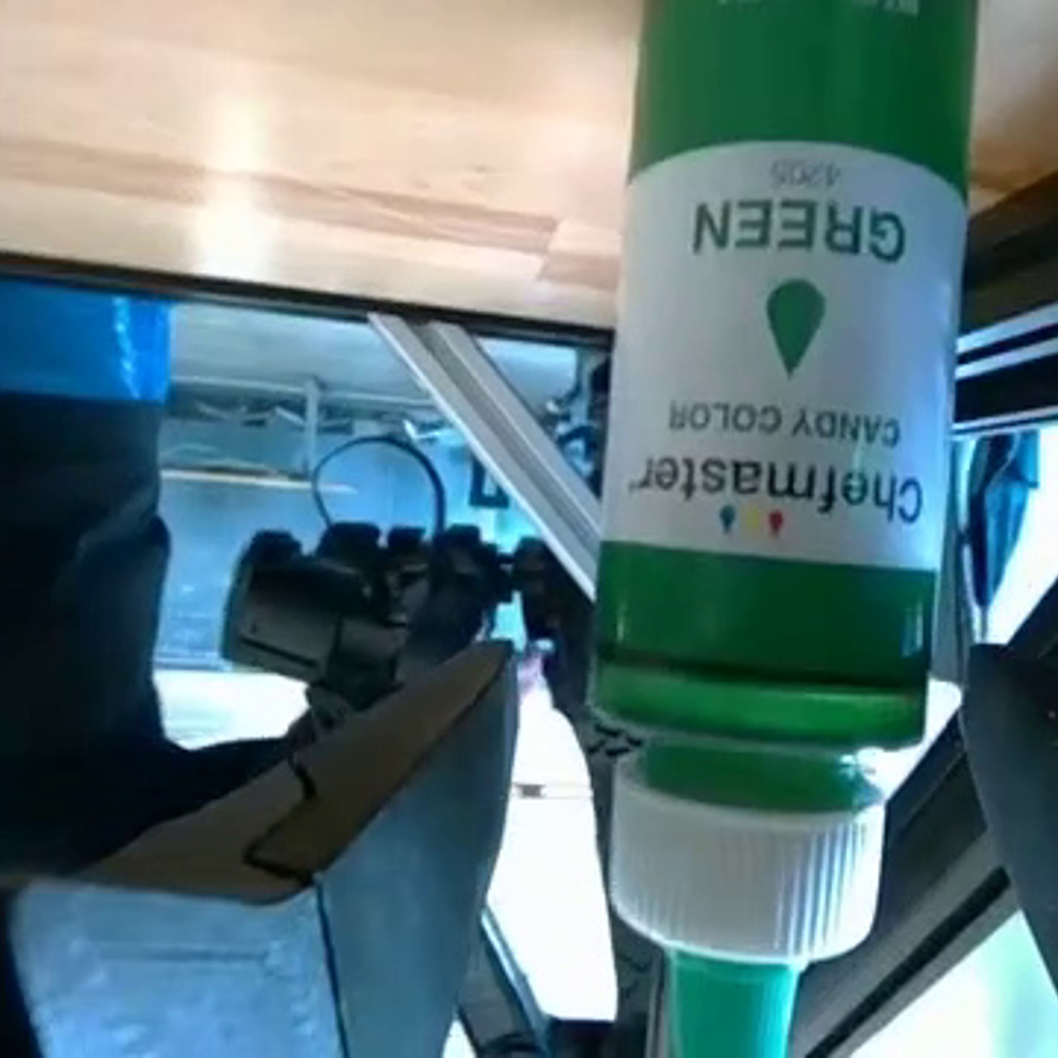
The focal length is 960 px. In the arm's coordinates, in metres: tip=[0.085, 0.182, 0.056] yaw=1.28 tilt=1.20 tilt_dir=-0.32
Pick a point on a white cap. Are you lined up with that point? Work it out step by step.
White cap: pixel (745, 883)
Spot straight below the gripper: (810, 43)
Gap right in the picture ≈ -0.002 m
Gap up in the picture ≈ 0.023 m, ignoring height (the point only appears below the landing spot because of the viewpoint)
Picture right, in the arm's axes = (cos(yaw), sin(yaw)) = (cos(1.28), sin(1.28)) = (0.287, 0.958)
Picture up, in the arm's axes = (-sin(yaw), cos(yaw)) = (-0.958, 0.287)
Move = gap right × picture right + gap up × picture up = -0.002 × (0.287, 0.958) + 0.023 × (-0.958, 0.287) = (-0.023, 0.005) m
Target = tip + move = (0.085, 0.182) + (-0.023, 0.005) = (0.062, 0.187) m
Length of the move = √((-0.023)² + 0.005²) = 0.024 m
Lined up (within 0.02 m)? 0.024 ≥ 0.02, so no
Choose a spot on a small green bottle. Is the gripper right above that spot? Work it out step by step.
Small green bottle: pixel (777, 454)
Spot straight below the gripper: (810, 43)
Gap right in the picture ≈ -0.002 m
Gap up in the picture ≈ 0.025 m, ignoring height (the point only appears below the landing spot because of the viewpoint)
Picture right, in the arm's axes = (cos(yaw), sin(yaw)) = (cos(1.28), sin(1.28)) = (0.287, 0.958)
Picture up, in the arm's axes = (-sin(yaw), cos(yaw)) = (-0.958, 0.287)
Move = gap right × picture right + gap up × picture up = -0.002 × (0.287, 0.958) + 0.025 × (-0.958, 0.287) = (-0.025, 0.005) m
Target = tip + move = (0.085, 0.182) + (-0.025, 0.005) = (0.060, 0.187) m
Length of the move = √((-0.025)² + 0.005²) = 0.025 m
Lined up (within 0.02 m)? 0.025 ≥ 0.02, so no
